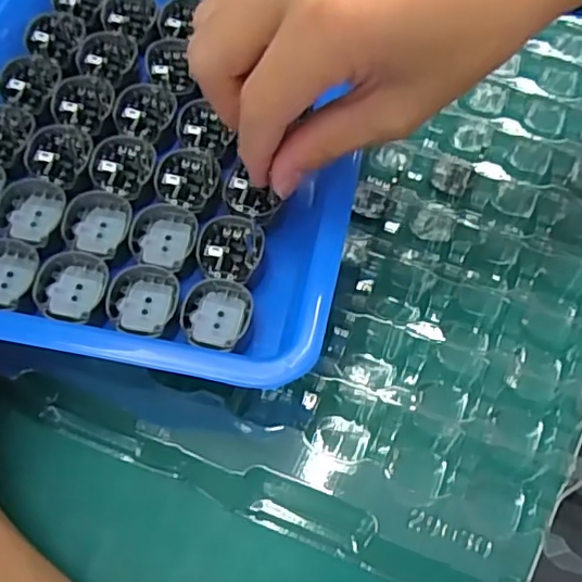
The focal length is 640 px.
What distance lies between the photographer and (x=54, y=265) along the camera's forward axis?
0.816ft

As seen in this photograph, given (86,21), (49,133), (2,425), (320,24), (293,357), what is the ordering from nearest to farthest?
(320,24) < (293,357) < (2,425) < (49,133) < (86,21)

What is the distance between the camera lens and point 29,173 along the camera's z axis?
0.272 meters

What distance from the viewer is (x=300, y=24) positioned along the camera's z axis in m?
0.191

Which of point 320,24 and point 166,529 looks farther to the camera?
point 166,529

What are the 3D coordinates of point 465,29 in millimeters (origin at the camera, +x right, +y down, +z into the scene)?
(52, -76, 197)

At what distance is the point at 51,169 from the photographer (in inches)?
10.78

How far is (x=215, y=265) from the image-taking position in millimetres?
250

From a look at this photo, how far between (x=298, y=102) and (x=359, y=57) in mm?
25

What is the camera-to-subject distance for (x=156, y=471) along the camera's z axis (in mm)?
246

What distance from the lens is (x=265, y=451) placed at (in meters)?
0.247

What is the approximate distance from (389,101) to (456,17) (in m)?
0.031

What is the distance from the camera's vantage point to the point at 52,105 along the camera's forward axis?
0.289 m

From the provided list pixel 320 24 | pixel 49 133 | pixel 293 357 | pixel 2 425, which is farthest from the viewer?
pixel 49 133

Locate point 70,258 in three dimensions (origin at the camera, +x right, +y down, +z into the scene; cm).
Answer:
(-8.3, -1.1, 25.1)

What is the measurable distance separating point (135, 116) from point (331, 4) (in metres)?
0.131

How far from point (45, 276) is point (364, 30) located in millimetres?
143

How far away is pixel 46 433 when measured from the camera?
0.824 ft

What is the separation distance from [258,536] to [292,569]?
0.057 feet

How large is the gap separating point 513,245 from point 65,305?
0.648ft

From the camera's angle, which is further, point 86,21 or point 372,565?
point 86,21

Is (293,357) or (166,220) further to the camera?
(166,220)

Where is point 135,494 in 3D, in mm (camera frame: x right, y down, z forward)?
(-59, 78, 242)
